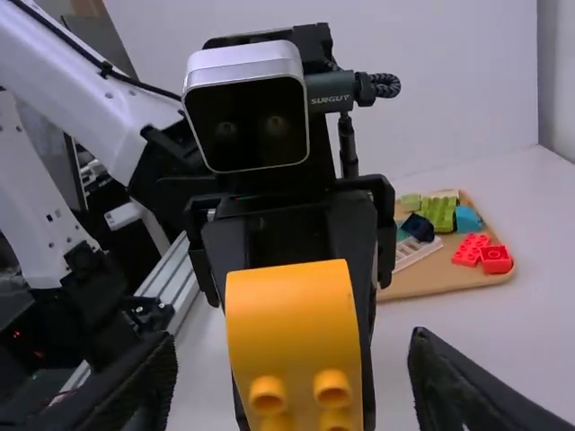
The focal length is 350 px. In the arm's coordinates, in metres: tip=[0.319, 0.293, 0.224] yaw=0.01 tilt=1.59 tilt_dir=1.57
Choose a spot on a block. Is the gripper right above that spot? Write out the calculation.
Block: pixel (291, 315)
Going straight down, the gripper lands at: (291, 348)
Gap right in the image ≈ 0.004 m
Gap up in the image ≈ -0.004 m
Image right, in the arm's axes = (cos(yaw), sin(yaw)) = (cos(0.01), sin(0.01)) = (1.000, 0.010)
Image up, in the arm's axes = (-sin(yaw), cos(yaw)) = (-0.010, 1.000)
Move = gap right × image right + gap up × image up = 0.004 × (1.000, 0.010) + (-0.004) × (-0.010, 1.000) = (0.004, -0.004) m
Goal = tip + move = (0.319, 0.293) + (0.004, -0.004) = (0.323, 0.289) m
Distance to move = √(0.004² + (-0.004)²) = 0.006 m
Lined up (within 0.02 m)? 0.006 < 0.02, so yes
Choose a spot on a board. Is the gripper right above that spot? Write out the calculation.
Board: pixel (431, 281)
Going straight down, the gripper lands at: (291, 348)
Gap right in the image ≈ 0.124 m
Gap up in the image ≈ 0.324 m
Image right, in the arm's axes = (cos(yaw), sin(yaw)) = (cos(0.01), sin(0.01)) = (1.000, 0.010)
Image up, in the arm's axes = (-sin(yaw), cos(yaw)) = (-0.010, 1.000)
Move = gap right × image right + gap up × image up = 0.124 × (1.000, 0.010) + 0.324 × (-0.010, 1.000) = (0.121, 0.325) m
Goal = tip + move = (0.319, 0.293) + (0.121, 0.325) = (0.440, 0.618) m
Distance to move = √(0.121² + 0.325²) = 0.347 m
Lined up (within 0.02 m)? 0.347 ≥ 0.02, so no
